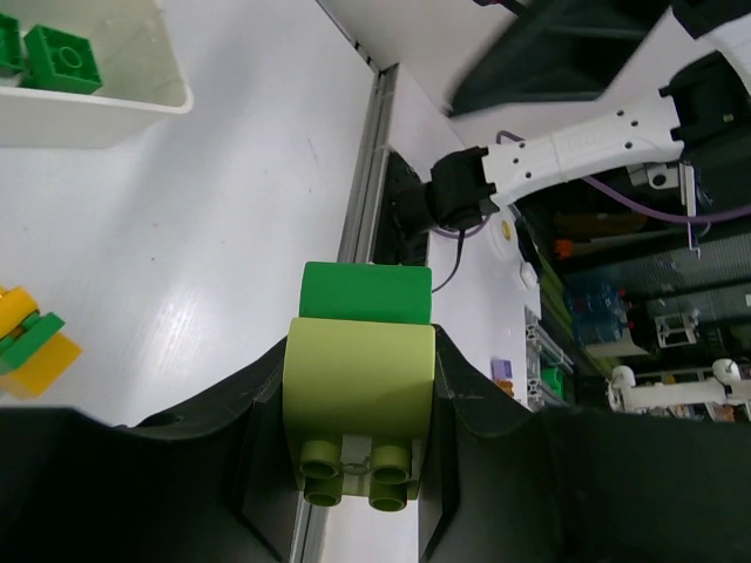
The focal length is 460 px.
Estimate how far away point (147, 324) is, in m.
0.34
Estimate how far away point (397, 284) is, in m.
0.11
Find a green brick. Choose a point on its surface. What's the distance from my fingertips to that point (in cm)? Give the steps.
Where the fingertips would meet: pixel (356, 337), depth ≈ 14.9 cm
Green brick: pixel (345, 292), depth ≈ 11.2 cm
Ahead = object depth - fingertip depth = 11.2 - 14.9 = -3.7 cm
Right of the fingertips ≈ -0.1 cm
Down from the fingertips ≈ -1.5 cm
Total distance = √(ahead² + right² + down²) = √((-3.7)² + (-0.1)² + (-1.5)²) = 4.0 cm
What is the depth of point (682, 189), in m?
0.81
